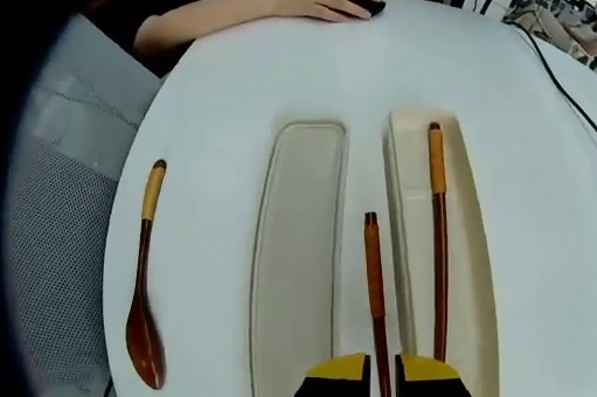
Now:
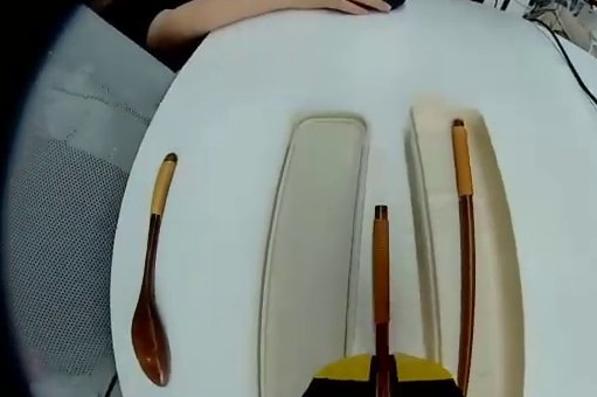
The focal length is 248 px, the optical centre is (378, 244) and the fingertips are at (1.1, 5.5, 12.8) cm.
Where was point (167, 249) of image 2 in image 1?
[158, 256]
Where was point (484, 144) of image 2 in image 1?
[457, 145]
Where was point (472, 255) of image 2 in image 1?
[445, 251]
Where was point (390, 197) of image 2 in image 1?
[369, 199]
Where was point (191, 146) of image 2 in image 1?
[178, 151]
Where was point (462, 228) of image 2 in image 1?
[435, 226]
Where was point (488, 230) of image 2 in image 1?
[460, 227]
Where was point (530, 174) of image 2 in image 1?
[502, 173]
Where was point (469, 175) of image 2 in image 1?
[442, 176]
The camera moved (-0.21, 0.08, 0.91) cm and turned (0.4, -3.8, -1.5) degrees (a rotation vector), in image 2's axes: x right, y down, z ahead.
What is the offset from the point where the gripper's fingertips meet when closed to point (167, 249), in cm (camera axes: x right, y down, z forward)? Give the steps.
In image 1: (158, 256)
Lens distortion: too large to triangulate
Estimated depth ≈ 13.1 cm
Right of the camera ≈ -15.3 cm
Down from the camera ≈ 0.4 cm
From the fingertips = (right, down, depth) - fingertips = (-15.3, 0.4, 13.1) - (1.1, 5.5, 12.8) = (-16.4, -5.1, 0.3) cm
Would closing now pinch that exact spot? no
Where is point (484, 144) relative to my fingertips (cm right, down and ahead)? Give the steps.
In image 1: (457, 145)
Lens distortion: too large to triangulate
Estimated depth ≈ 13.9 cm
Right of the camera ≈ 6.8 cm
Down from the camera ≈ -6.4 cm
From the fingertips = (right, down, depth) - fingertips = (6.8, -6.4, 13.9) - (1.1, 5.5, 12.8) = (5.7, -11.9, 1.1) cm
Would closing now pinch that exact spot? no
